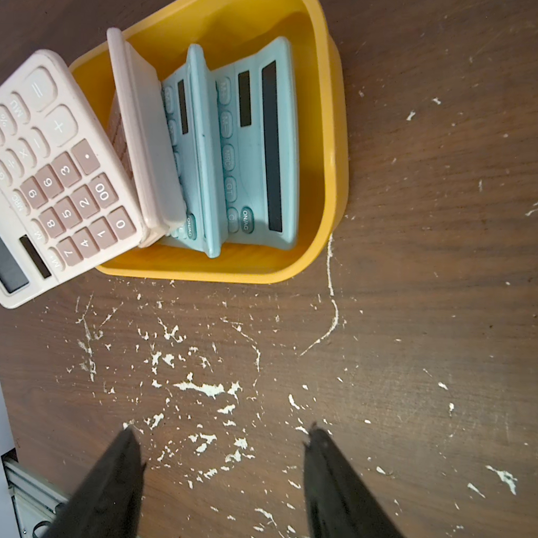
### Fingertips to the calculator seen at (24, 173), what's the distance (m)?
0.206 meters.

